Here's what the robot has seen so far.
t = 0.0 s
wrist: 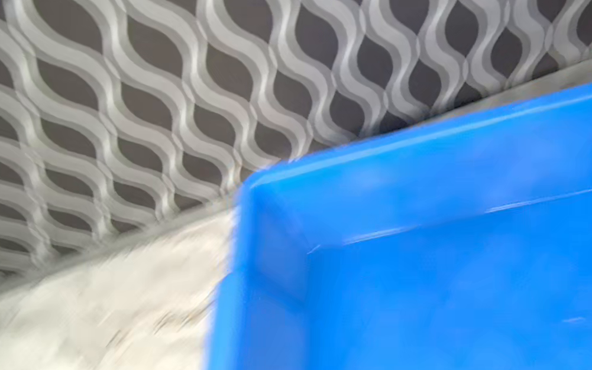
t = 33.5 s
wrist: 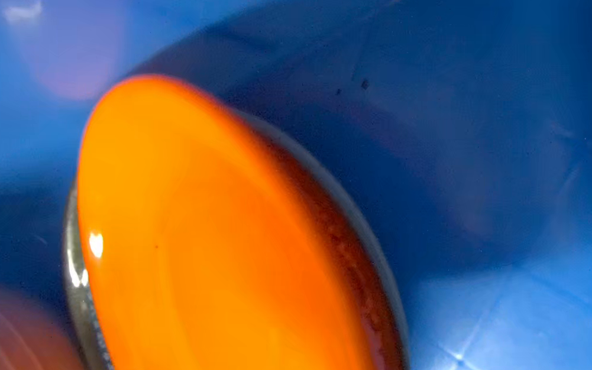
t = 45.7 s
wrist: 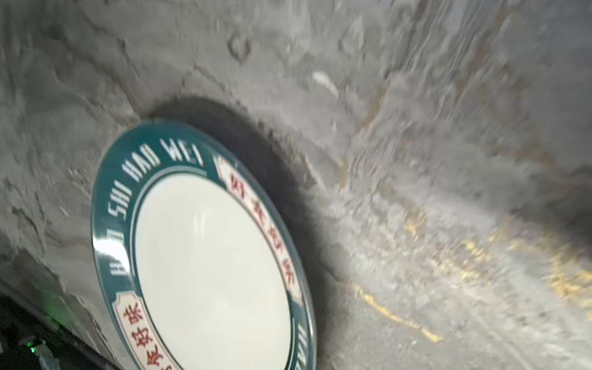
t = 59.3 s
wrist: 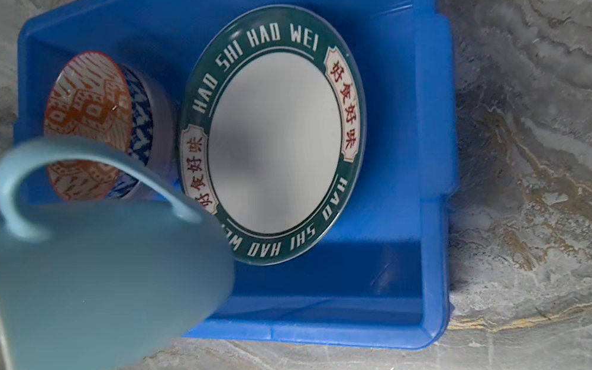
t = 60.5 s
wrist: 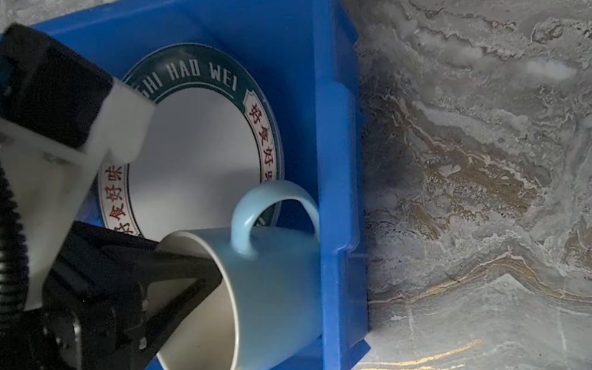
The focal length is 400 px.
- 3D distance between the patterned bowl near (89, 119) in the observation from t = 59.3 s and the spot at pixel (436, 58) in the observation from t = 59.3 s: 0.318 meters
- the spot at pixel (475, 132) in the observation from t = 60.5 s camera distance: 0.281 meters
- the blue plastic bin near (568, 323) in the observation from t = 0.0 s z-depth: 0.232 meters
